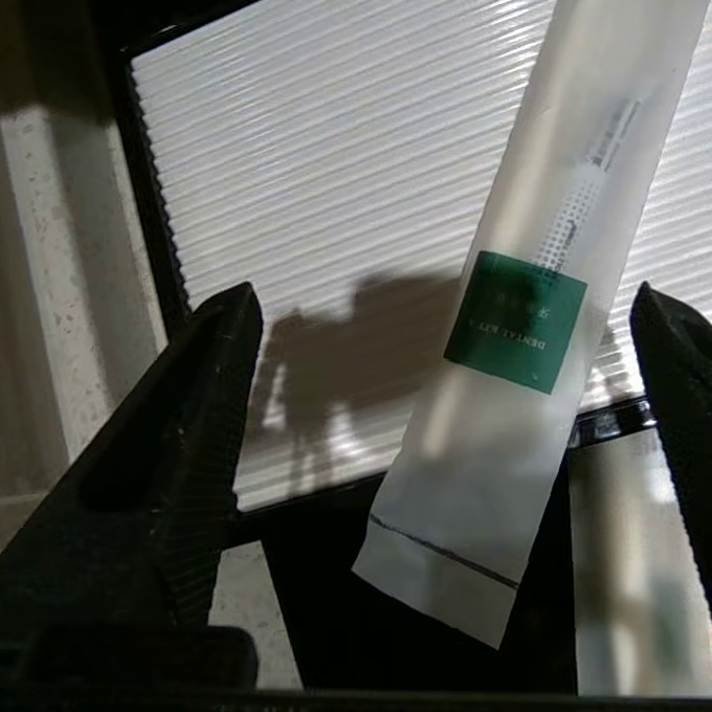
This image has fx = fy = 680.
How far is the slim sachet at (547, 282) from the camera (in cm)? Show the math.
Physical size ≈ 3.6 cm
Edges: (469, 256), (611, 304)
Size in the image = √((611 - 469)² + (304 - 256)²) = 150 px
Depth = focal length × physical size / size in the image = 680 × 3.6 / 150 = 16.3 cm
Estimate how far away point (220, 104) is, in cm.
20.0
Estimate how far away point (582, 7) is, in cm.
17.3
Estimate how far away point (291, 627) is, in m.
0.20
